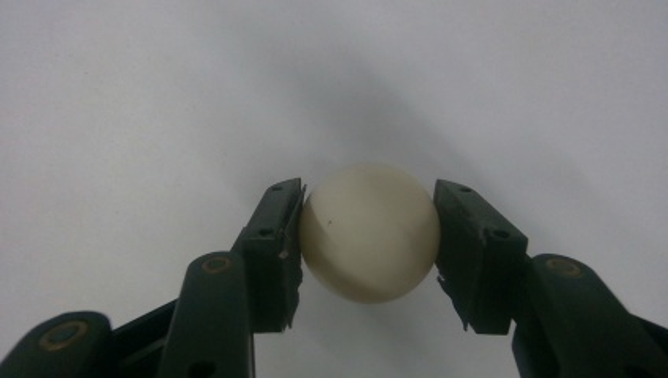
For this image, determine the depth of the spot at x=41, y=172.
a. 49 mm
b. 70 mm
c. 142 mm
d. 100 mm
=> c
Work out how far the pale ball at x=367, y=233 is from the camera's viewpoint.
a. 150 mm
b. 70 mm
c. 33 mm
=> b
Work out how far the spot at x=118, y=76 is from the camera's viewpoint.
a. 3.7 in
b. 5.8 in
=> b
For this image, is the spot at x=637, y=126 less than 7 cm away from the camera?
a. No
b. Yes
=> a
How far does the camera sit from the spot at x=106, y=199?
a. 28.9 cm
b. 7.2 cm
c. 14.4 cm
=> c
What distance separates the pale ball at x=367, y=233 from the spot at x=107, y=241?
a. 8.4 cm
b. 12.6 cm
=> b
